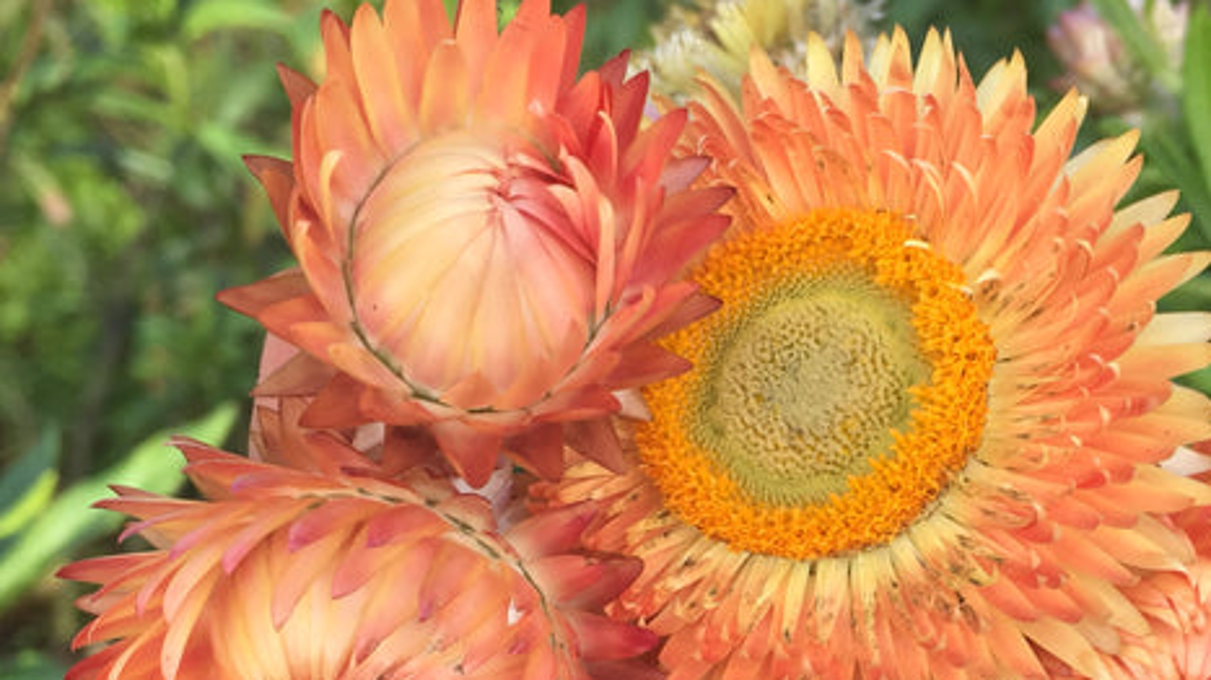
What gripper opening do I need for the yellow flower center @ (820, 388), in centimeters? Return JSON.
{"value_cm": 2.9}
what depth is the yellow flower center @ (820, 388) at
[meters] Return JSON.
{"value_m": 0.219}
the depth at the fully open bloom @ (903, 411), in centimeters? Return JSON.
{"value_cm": 22.0}
